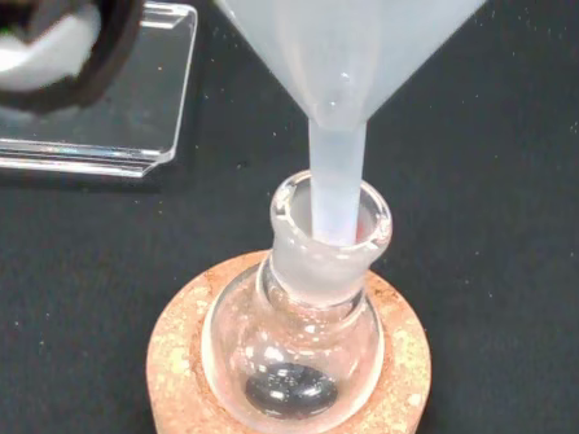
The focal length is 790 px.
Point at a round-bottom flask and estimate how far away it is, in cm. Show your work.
Pixel: (292, 337)
Edges: (216, 299), (374, 309)
Apparent span = √((374 - 216)² + (309 - 299)²) = 158 px
Actual span ≈ 4.2 cm
Depth = focal length × actual span / apparent span = 790 × 4.2 / 158 = 21.0 cm
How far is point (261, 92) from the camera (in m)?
0.330
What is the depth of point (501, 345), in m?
0.270
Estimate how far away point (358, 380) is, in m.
0.212
